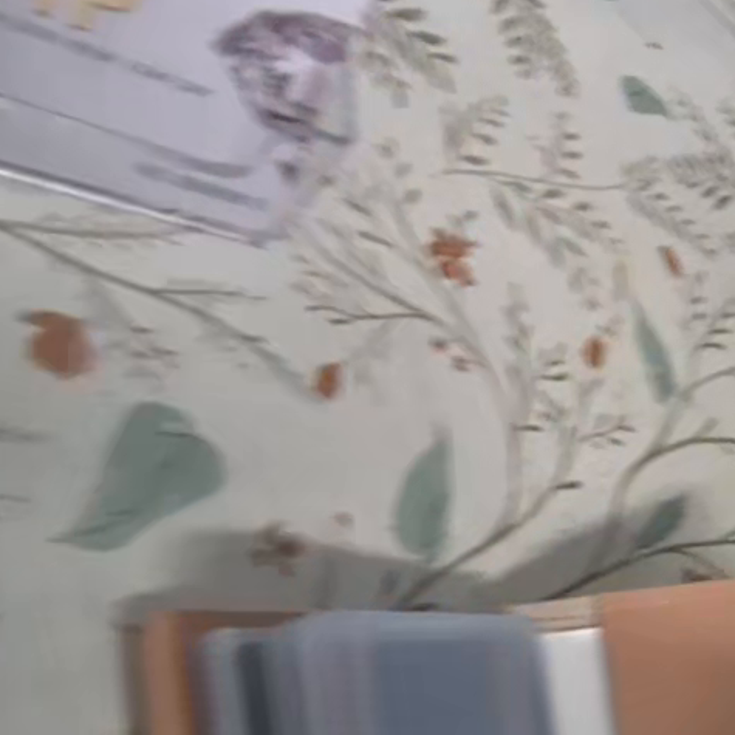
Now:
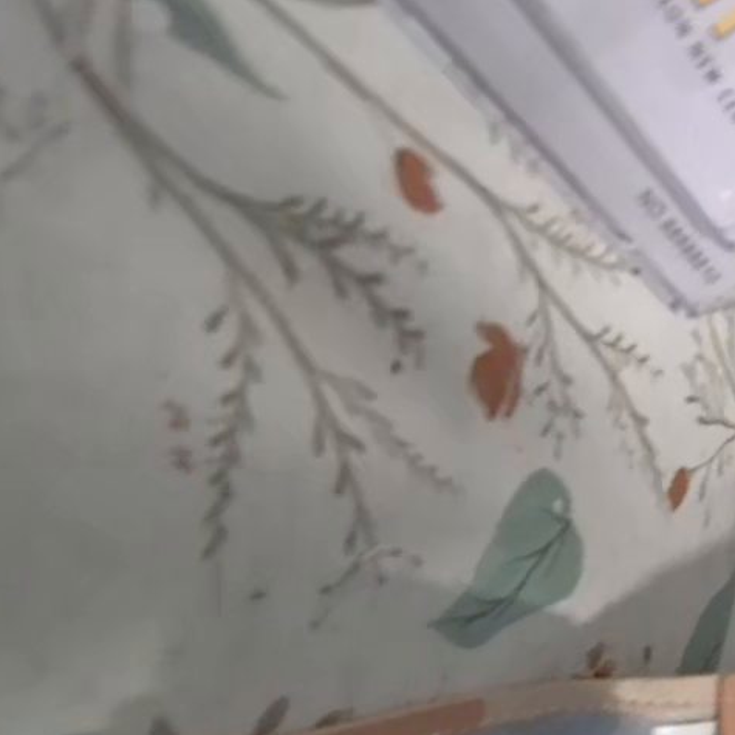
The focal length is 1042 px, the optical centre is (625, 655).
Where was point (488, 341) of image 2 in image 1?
[38, 324]
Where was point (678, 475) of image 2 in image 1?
[323, 371]
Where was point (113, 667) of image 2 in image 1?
out of view
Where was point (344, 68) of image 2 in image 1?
out of view
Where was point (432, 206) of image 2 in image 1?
out of view
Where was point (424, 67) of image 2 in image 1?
out of view
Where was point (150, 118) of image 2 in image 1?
out of view
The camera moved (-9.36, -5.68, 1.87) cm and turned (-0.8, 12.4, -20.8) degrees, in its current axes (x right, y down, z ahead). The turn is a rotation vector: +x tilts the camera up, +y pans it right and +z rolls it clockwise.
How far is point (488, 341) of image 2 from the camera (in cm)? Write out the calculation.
Same point in image 1: (38, 324)
Lens distortion: small, but non-square pixels can throw off triangulation
Depth by eye ≈ 13.7 cm
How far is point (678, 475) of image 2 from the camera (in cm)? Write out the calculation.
Same point in image 1: (323, 371)
Lens distortion: small, but non-square pixels can throw off triangulation
Depth by eye ≈ 18.4 cm
